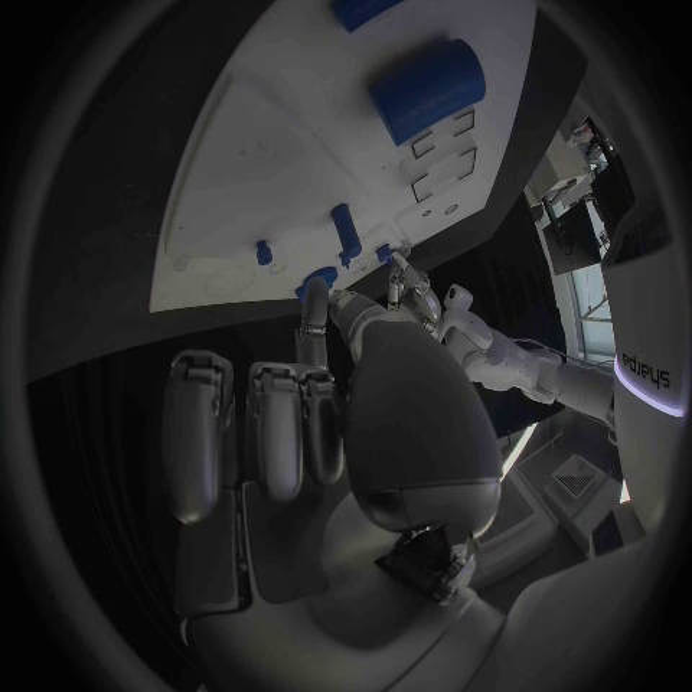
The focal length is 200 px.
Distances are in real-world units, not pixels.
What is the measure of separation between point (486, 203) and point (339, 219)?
32.0 cm

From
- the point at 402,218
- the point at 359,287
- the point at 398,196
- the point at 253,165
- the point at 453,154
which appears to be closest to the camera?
the point at 253,165

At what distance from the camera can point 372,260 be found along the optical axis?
34.6 centimetres

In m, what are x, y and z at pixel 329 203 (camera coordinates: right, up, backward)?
(-0.010, 0.095, -0.147)

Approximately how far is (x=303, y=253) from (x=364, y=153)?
117 mm

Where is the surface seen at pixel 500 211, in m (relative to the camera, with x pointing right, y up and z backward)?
(0.372, 0.250, -0.321)

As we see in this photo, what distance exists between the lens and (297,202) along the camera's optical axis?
0.13 m

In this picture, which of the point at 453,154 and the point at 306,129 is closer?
the point at 306,129

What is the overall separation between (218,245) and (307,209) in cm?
7.5

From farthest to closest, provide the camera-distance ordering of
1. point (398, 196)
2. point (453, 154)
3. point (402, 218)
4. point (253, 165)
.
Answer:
1. point (402, 218)
2. point (398, 196)
3. point (453, 154)
4. point (253, 165)

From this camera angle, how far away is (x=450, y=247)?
471mm

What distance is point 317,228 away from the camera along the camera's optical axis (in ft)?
0.57

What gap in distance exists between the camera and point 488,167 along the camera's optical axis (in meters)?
0.16

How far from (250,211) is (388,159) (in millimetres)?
118

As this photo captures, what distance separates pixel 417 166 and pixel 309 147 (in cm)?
9.5

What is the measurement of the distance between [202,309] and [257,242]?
0.15 m

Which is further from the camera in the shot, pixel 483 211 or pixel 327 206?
pixel 483 211

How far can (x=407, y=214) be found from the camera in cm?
23.1

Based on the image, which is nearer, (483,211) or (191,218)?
(191,218)

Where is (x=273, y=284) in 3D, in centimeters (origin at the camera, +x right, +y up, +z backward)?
(-10.3, 7.3, -27.7)

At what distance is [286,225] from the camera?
0.15 m

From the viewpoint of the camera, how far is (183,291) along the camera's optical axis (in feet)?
0.56

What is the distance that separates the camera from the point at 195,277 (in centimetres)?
16.3
